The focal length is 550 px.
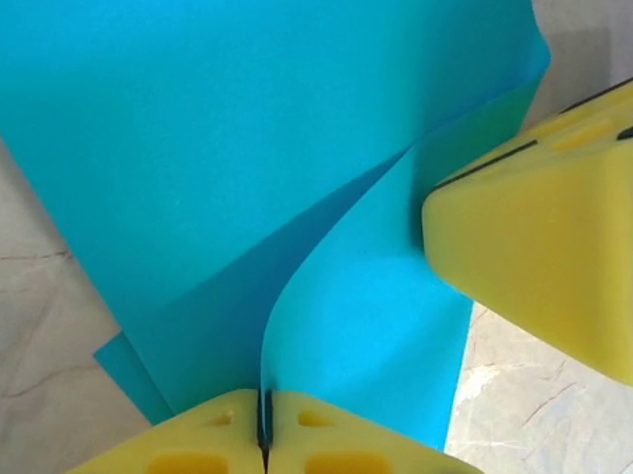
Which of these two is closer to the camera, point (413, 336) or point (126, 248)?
point (126, 248)

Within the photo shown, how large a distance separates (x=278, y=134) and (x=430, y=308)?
0.154 feet

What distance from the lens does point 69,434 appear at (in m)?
0.079

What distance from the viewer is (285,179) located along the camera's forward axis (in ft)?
0.293

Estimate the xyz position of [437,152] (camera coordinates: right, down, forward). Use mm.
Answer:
(22, -16, 104)

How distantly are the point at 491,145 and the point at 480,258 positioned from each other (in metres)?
0.029

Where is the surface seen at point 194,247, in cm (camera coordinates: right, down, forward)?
(-1.9, 0.2, 8.3)

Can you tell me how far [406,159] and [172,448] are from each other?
6.2cm

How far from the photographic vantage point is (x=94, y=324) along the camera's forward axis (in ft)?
0.257

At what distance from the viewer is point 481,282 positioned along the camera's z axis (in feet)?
0.309

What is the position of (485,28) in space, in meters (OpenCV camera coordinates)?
(0.032, -0.040, 0.106)

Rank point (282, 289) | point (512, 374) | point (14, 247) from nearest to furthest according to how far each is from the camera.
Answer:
point (14, 247) → point (282, 289) → point (512, 374)

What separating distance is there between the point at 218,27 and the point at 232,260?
3.6cm

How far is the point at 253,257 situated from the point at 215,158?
1.7cm

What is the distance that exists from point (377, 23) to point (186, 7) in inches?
1.33

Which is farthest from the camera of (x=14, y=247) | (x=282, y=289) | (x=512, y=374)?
(x=512, y=374)

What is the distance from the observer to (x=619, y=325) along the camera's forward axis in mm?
77

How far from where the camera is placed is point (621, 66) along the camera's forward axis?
0.429 ft

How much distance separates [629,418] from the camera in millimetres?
157

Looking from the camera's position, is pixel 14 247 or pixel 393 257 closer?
pixel 14 247

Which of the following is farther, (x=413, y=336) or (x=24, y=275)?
(x=413, y=336)

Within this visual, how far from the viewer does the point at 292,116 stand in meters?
0.088

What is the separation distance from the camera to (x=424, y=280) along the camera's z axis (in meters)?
0.108
